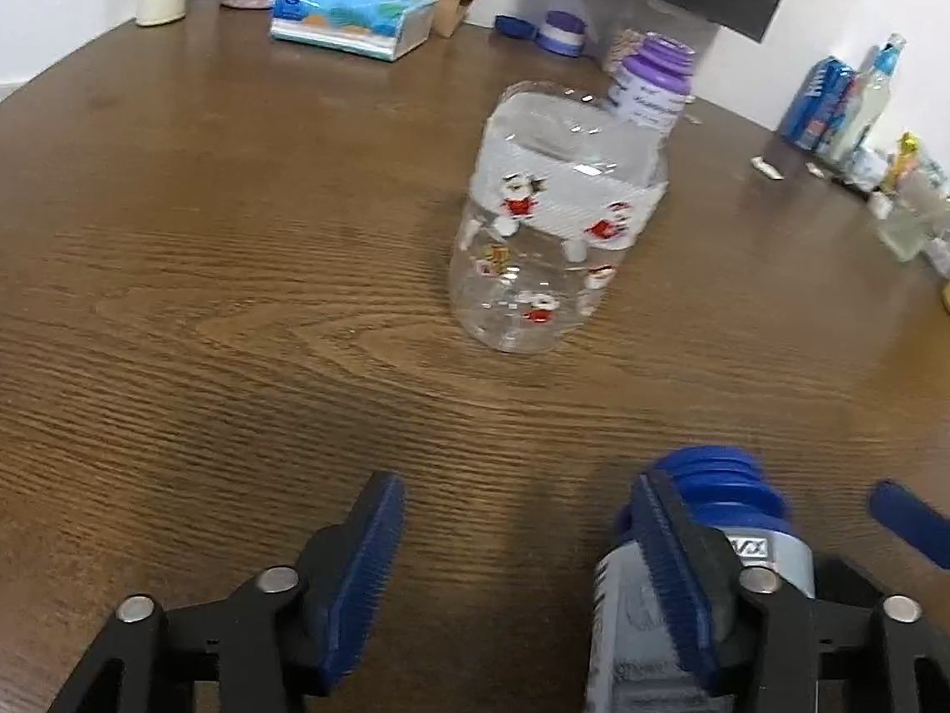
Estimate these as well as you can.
(1) The cup at pixel (558, 220) to the blue-capped bottle at pixel (645, 665), how far, in centimetres?
Solution: 12.7 cm
(2) Tell me if the cup would slide into a 8 cm opening without touching the sides. Write 1 for yes and 0 for no.
Solution: 1
(3) If I drew a straight line from the brown wooden tabletop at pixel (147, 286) to the tissue box at pixel (355, 12), how long would it be, in centimetres?
Solution: 32.2 cm
(4) Work out whether the cup or the purple-lidded jar is the more distant one.
Solution: the purple-lidded jar
(5) Please report the distance between the lens and the tissue box. (Unit: centimetres)
Solution: 35.8 cm
